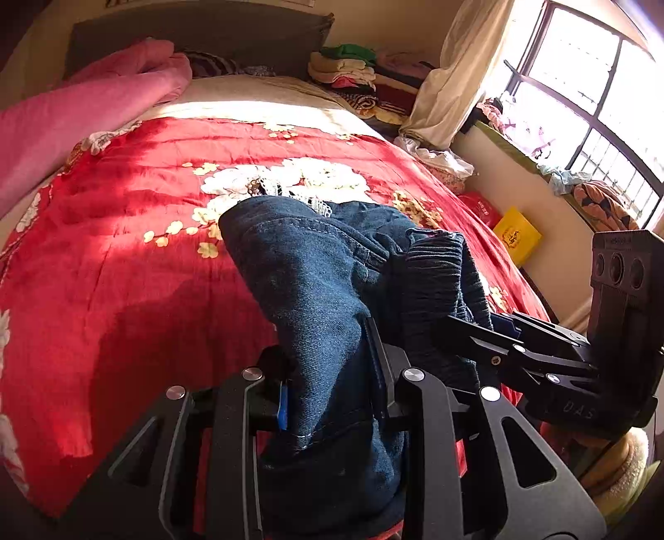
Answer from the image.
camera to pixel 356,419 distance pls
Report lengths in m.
Somewhere near 0.085m.
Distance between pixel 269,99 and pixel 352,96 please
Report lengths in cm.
The distance is about 78.9cm.
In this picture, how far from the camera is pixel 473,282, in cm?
The depth is 14.5cm.
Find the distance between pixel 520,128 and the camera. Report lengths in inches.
54.4in, roughly.
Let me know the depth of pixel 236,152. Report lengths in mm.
I'd say 422mm.
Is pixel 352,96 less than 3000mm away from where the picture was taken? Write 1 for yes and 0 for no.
1
